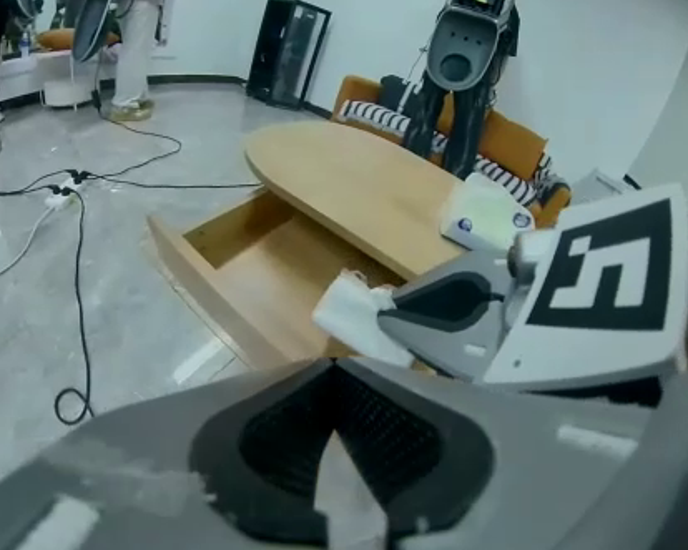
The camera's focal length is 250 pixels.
Where along the depth axis is pixel 198,15, counting from the camera? (in centimetres) A rough figure will do. Answer in JSON.
Answer:
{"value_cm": 141}
Where along the depth axis is pixel 225,218, counting from the camera? (in centimetres) A rough figure will do. Answer in JSON.
Answer:
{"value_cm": 32}
Where along the depth axis is pixel 364,133, counting from the camera? (in centimetres) A rough figure will do. Answer in JSON.
Answer:
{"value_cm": 61}
Where along the depth axis is pixel 132,168, counting from the camera? (in centimetres) A rough figure will do. Answer in JSON.
Answer:
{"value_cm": 82}
Where along the depth axis is pixel 266,299, counting from the camera? (in centimetres) A rough figure will do. Answer in JSON.
Answer:
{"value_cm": 32}
Where along the depth axis is pixel 228,102, counting from the camera? (in centimetres) A rough figure will do. Answer in JSON.
Answer:
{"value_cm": 174}
